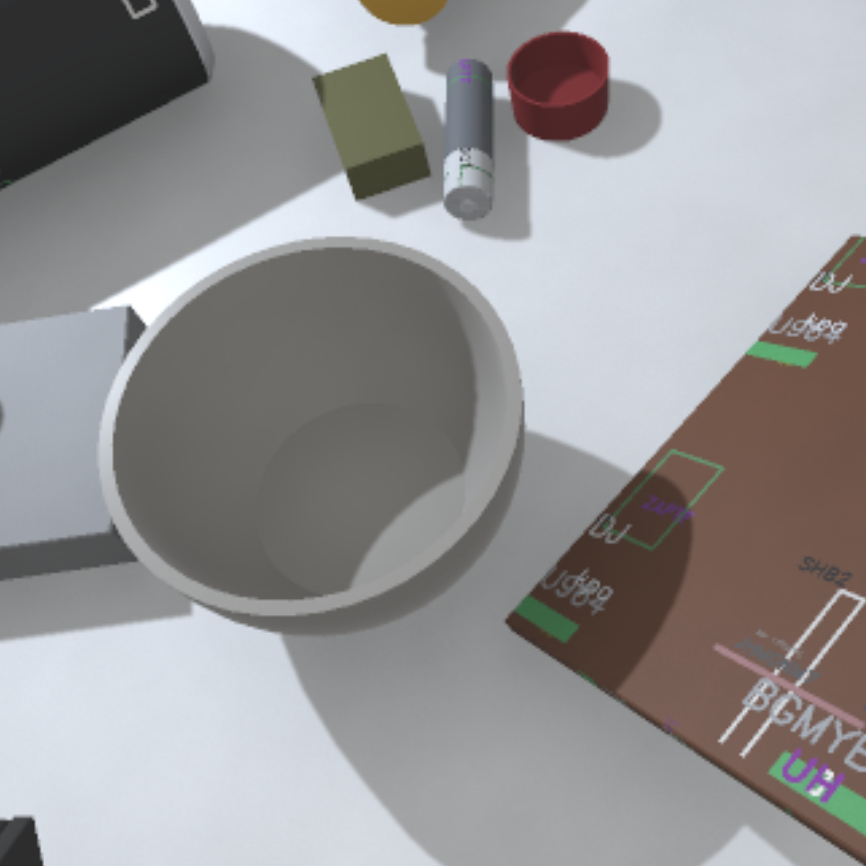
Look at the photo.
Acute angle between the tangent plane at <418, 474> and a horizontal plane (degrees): 0
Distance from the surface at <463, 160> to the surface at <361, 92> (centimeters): 4.5
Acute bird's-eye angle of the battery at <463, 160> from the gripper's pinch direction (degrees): 89
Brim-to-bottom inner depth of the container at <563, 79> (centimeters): 1.0
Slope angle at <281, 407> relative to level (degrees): 52
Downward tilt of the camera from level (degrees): 59
